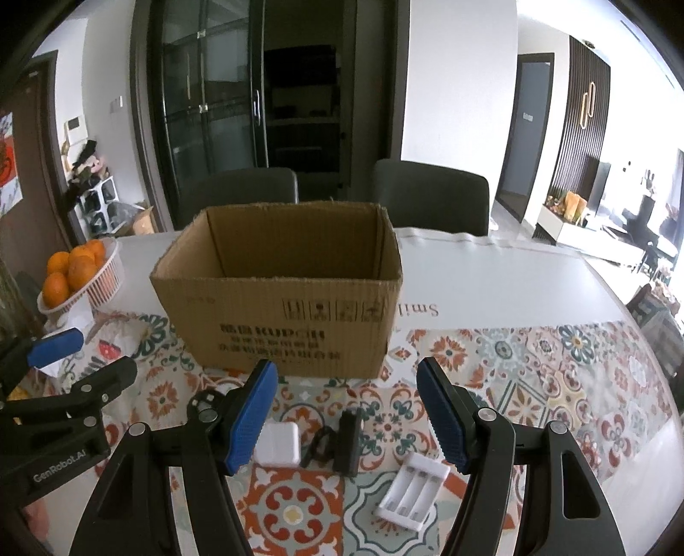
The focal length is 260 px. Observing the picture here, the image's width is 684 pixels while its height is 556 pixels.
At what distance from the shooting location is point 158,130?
3.568 feet

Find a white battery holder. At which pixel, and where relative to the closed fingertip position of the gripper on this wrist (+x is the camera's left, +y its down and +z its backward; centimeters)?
(413,486), offset (-6.3, 14.7, -6.9)

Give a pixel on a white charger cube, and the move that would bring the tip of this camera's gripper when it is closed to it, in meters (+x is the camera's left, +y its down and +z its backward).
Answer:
(280,444), offset (0.062, 0.103, -0.083)

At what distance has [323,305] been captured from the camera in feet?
0.69

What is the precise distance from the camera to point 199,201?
0.60 m

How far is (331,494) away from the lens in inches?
7.84

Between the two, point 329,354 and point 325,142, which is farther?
point 325,142

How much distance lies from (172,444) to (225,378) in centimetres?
25.3

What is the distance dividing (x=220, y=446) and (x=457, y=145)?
4.877 ft

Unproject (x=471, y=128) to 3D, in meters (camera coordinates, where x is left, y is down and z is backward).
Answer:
(-0.655, -0.865, -1.059)

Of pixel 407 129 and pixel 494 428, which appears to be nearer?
pixel 494 428

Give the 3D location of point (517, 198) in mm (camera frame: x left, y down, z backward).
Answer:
(-2327, -1302, -2856)

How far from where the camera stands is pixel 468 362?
0.32m

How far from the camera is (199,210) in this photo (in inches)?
24.02

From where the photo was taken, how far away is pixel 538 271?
0.48 metres

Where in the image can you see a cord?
(347, 442)

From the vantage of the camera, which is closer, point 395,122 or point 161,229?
point 395,122

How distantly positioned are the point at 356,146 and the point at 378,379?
144.4 cm

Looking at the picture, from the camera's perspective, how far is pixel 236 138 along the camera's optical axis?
3.985ft

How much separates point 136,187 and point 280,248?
1.71 m
